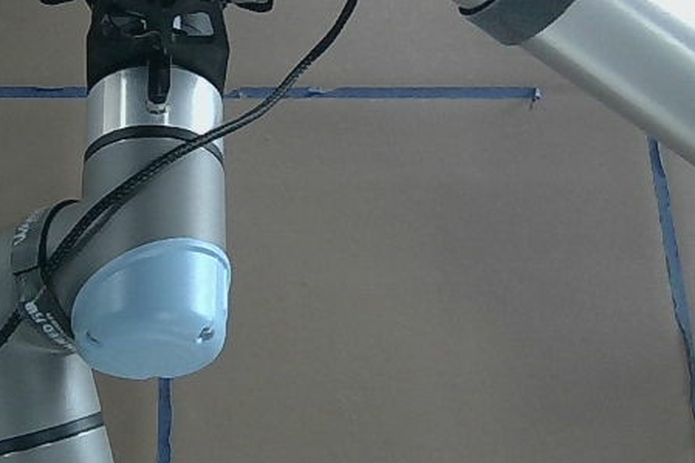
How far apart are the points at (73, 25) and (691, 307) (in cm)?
54.5
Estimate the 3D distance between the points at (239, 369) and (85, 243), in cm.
31.9
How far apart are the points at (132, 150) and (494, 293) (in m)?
0.410
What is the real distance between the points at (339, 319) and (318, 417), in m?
0.077
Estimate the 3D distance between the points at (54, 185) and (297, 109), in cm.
20.9
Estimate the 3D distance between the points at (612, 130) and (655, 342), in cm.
17.9
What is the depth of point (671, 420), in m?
0.805
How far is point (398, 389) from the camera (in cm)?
81.6
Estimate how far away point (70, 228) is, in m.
0.540
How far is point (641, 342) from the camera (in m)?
0.824
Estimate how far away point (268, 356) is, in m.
0.818
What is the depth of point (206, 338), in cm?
51.8
